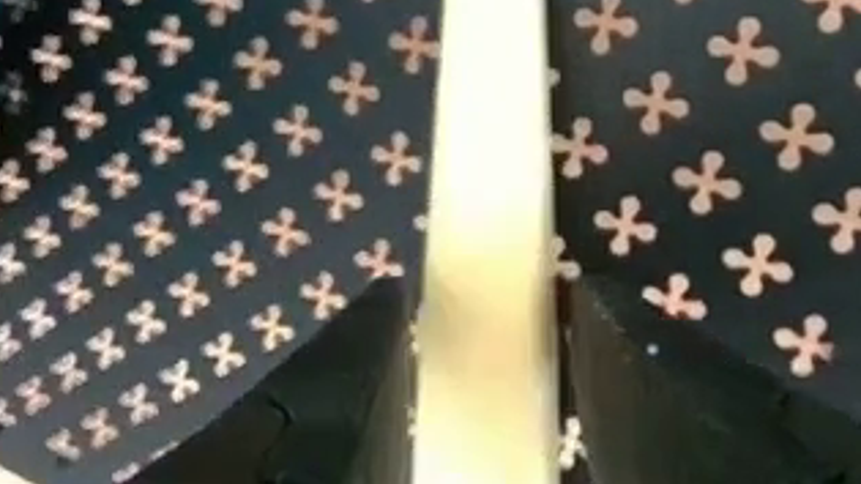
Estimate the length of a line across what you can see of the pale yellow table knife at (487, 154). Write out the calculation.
Actual size: about 1.5 cm
Endpoints: (434, 152), (551, 157)
Apparent size = sqrt((551 - 434)^2 + (157 - 152)^2) = 117 px
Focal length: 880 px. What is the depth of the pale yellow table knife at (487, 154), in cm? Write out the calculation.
Distance from the camera = focal length * actual size / apparent size = 880 * 1.5 / 117 = 11.3 cm
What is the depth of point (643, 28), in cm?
10.5
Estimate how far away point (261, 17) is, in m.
0.13
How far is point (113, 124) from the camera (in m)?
0.14
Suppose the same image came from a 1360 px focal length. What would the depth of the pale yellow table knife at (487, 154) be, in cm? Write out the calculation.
Distance from the camera = focal length * actual size / apparent size = 1360 * 1.5 / 117 = 17.4 cm
